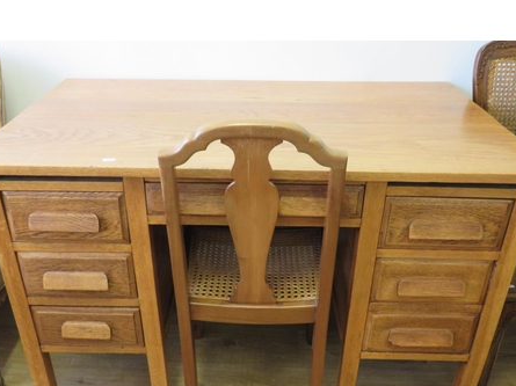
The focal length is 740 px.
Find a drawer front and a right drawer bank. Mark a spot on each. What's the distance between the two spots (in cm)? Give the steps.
Drawer front: at (288, 194), depth ≈ 187.1 cm
Right drawer bank: at (434, 269), depth ≈ 196.9 cm
Difference across the image ≈ 44.1 cm
Depth difference = 196.9 - 187.1 = 9.8 cm
Total distance = sqrt(difference across the image^2 + depth difference^2) = sqrt(44.1^2 + 9.8^2) = 45.2 cm
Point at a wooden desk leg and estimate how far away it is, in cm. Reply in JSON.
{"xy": [360, 300], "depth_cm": 203.0}
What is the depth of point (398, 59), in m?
2.462
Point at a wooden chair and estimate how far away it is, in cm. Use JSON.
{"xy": [254, 249], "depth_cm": 186.6}
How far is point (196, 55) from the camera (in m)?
2.472
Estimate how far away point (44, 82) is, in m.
2.546
